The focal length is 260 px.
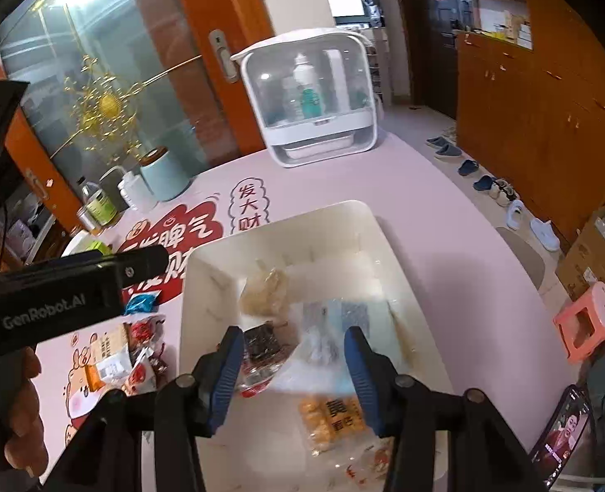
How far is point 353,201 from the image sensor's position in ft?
1.029

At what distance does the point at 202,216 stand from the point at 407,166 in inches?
18.01

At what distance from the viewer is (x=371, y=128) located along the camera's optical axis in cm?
51.2

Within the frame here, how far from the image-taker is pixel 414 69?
2.282 m

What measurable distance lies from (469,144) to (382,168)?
1783 millimetres

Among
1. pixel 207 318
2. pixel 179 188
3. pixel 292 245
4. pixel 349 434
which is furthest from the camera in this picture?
pixel 179 188

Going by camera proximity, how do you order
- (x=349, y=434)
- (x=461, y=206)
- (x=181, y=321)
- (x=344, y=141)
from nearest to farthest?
(x=349, y=434) < (x=181, y=321) < (x=461, y=206) < (x=344, y=141)

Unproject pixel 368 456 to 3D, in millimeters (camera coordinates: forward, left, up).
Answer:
(166, -64, -191)

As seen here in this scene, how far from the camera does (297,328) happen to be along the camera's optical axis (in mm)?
283

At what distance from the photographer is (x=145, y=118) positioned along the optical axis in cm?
55.6

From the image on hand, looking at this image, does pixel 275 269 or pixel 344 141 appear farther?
pixel 344 141

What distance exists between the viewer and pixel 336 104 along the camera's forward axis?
18.36 inches

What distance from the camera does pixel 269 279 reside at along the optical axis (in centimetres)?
34.1

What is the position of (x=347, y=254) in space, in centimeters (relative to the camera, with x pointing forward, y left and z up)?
(36.7, -6.6, -1.2)

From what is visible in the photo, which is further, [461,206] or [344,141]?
[344,141]

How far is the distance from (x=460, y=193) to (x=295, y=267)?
0.340m

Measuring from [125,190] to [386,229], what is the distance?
65.7cm

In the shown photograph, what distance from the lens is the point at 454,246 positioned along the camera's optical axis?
1.113 feet

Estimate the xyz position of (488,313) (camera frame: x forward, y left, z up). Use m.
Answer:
(0.259, -0.247, -0.082)

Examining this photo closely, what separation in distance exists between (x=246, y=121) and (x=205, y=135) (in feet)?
0.442

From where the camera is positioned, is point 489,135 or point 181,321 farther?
point 489,135

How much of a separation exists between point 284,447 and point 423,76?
3.456 meters

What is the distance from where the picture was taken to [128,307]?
0.378m
